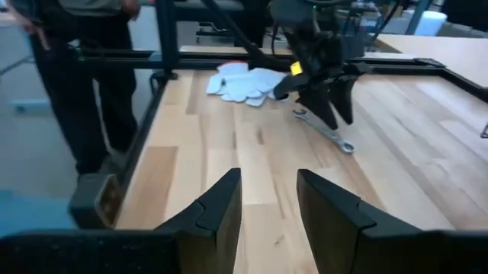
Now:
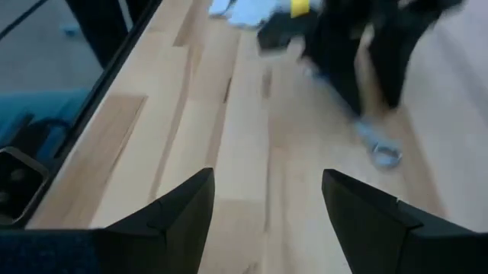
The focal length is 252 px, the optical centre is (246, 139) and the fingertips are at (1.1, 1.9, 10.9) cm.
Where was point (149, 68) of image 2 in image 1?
[173, 129]
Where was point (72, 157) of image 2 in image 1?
[132, 188]
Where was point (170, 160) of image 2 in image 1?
[208, 185]
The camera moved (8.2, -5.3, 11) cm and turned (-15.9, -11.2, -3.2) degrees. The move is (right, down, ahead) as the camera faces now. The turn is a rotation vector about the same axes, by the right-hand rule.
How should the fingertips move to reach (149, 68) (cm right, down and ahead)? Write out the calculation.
Match in image 1: (173, 129)
Lens distortion: small
Corrected for the turn = (173, 129) rotated by (15.9, 11.2, 3.2) degrees = (225, 55)
Parallax in x = 225 − 149 = 76 px
Pixels from centre = 225 − 246 = -21 px
Depth = (focal length × move right − pixels from centre × move ahead) / parallax = (252 × 8.2 − (-21) × 11) / 76 = (2066.4 − (-231)) / 76 = 2297.4 / 76 = 30.2 cm
Right of the camera ≈ -11.8 cm
Down from the camera ≈ -8.6 cm
Offset = (right, down, depth) − fingertips = (-11.8, -8.6, 30.2) − (1.1, 1.9, 10.9) = (-12.9, -10.5, 19.3) cm
Between the fingers? no
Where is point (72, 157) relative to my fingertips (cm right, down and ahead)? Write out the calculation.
Match in image 1: (132, 188)
Lens distortion: small
Corrected for the turn = (132, 188) rotated by (15.9, 11.2, 3.2) degrees = (188, 112)
Parallax in x = 188 − 72 = 116 px
Pixels from centre = 188 − 246 = -58 px
Depth = (focal length × move right − pixels from centre × move ahead) / parallax = (252 × 8.2 − (-58) × 11) / 116 = (2066.4 − (-638)) / 116 = 2704.4 / 116 = 23.3 cm
Right of the camera ≈ -16.3 cm
Down from the camera ≈ 1.6 cm
Offset = (right, down, depth) − fingertips = (-16.3, 1.6, 23.3) − (1.1, 1.9, 10.9) = (-17.4, -0.3, 12.4) cm
Between the fingers? no
